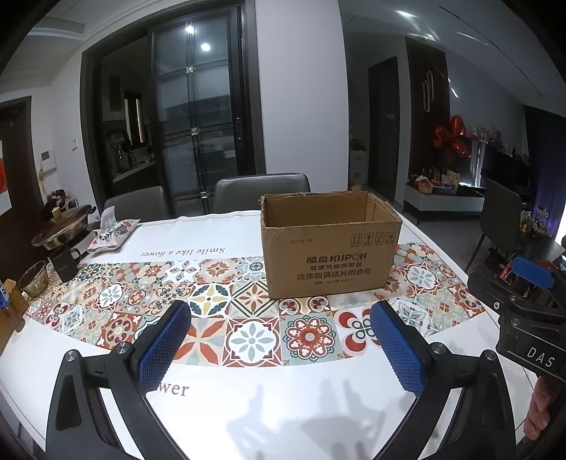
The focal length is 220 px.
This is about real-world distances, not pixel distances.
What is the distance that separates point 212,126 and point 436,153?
2551mm

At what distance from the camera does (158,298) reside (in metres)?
0.400

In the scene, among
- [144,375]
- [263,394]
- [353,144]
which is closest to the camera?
[144,375]

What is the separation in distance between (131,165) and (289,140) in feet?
8.525

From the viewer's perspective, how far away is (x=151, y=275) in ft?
1.543

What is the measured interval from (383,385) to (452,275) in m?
0.338

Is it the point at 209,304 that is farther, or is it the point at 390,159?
the point at 390,159

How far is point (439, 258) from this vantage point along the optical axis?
456 millimetres

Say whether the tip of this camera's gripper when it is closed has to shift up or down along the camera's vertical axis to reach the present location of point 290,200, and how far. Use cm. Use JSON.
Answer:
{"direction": "up", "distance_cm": 11.9}

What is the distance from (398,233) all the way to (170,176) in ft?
5.491

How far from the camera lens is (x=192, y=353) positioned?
29.2 centimetres

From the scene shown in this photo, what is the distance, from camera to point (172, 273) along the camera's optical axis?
0.479 meters

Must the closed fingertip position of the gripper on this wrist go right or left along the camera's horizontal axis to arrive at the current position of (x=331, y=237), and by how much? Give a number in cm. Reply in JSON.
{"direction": "right", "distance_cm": 7.8}

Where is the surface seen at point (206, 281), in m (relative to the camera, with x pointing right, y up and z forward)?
(-0.160, -0.088, 0.449)

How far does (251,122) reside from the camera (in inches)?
50.42

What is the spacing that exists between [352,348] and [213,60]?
69.42 inches

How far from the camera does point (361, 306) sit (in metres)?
0.364

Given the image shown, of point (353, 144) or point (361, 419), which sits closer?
point (361, 419)

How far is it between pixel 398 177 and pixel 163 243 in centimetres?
284.0

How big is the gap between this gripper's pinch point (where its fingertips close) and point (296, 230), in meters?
0.194

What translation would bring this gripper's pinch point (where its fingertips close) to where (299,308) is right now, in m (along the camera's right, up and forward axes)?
(0.033, -0.086, 0.243)

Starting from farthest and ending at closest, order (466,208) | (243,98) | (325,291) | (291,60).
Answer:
1. (466,208)
2. (243,98)
3. (291,60)
4. (325,291)

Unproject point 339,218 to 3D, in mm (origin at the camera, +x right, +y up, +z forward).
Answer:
(130, 49, 469)

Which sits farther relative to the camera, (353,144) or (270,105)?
(353,144)

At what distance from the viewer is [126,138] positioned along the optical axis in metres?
2.393

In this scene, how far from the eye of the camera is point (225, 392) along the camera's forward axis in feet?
0.779

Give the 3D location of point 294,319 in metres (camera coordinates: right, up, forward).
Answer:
(0.024, -0.133, 0.351)
